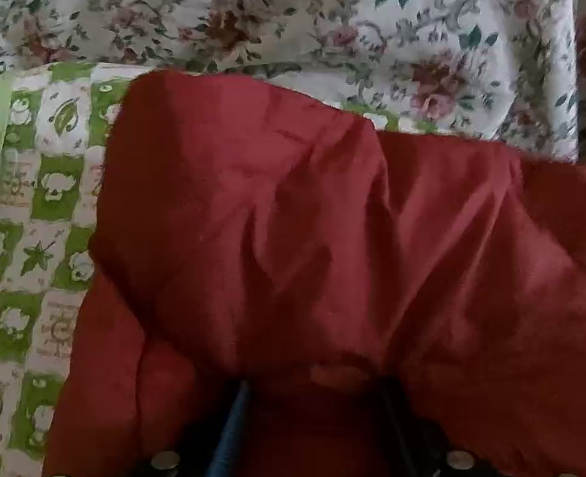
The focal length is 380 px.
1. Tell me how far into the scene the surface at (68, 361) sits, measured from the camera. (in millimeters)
167 mm
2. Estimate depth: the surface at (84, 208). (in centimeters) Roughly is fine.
22 cm
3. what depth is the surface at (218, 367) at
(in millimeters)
108 mm
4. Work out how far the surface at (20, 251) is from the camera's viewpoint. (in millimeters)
203 mm
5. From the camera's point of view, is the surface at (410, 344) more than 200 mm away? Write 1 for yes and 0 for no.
0
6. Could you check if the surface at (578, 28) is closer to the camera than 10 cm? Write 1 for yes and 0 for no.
0
